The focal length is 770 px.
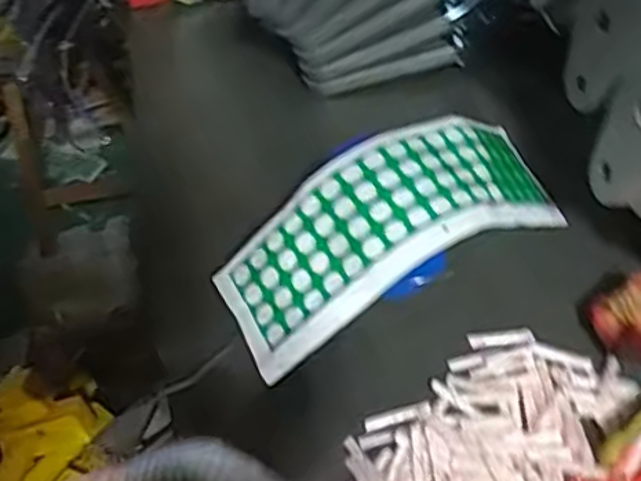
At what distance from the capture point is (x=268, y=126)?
799mm

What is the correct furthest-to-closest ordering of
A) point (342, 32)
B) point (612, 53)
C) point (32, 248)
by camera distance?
point (32, 248) > point (342, 32) > point (612, 53)

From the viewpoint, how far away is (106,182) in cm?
158.8

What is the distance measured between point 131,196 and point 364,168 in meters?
1.142

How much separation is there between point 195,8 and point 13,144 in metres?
1.148

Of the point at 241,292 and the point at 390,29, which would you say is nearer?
the point at 241,292

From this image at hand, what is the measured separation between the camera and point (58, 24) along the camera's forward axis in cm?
61.8

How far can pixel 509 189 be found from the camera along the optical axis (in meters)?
0.397

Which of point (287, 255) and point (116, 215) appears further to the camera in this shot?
point (116, 215)

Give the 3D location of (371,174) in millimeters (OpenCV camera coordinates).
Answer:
(25, -32, 376)

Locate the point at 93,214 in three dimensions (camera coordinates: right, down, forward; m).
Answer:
(-0.418, -0.049, 1.465)

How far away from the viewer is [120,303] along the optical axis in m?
1.445

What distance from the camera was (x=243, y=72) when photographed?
698 millimetres

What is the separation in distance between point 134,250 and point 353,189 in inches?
46.19

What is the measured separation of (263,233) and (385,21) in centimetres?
16.8

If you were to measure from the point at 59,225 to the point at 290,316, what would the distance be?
117.5cm

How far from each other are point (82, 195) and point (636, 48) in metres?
1.255

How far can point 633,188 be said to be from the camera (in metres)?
0.331

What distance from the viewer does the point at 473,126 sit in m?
0.412

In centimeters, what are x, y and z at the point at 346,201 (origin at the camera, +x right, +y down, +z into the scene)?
(1.3, -1.8, 36.8)

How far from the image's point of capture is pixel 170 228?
144.5 cm

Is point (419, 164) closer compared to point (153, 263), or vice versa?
point (419, 164)

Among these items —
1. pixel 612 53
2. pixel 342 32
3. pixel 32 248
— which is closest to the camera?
pixel 612 53
